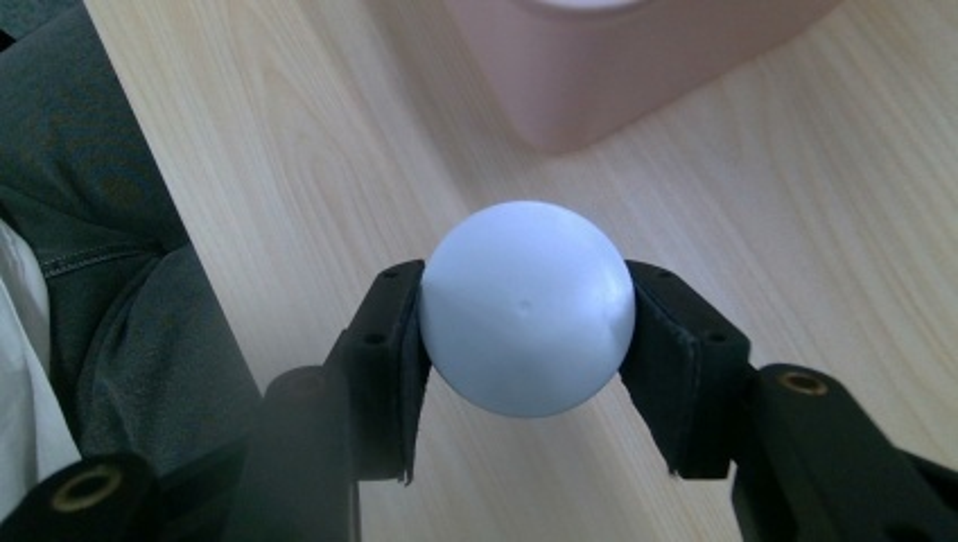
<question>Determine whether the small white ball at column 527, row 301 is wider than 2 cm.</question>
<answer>yes</answer>
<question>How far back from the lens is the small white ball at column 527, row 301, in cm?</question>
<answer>approximately 8.8 cm</answer>
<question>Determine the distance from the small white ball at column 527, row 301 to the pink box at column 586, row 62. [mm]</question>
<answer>approximately 68 mm</answer>
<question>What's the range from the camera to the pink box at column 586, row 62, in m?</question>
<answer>approximately 0.120 m</answer>
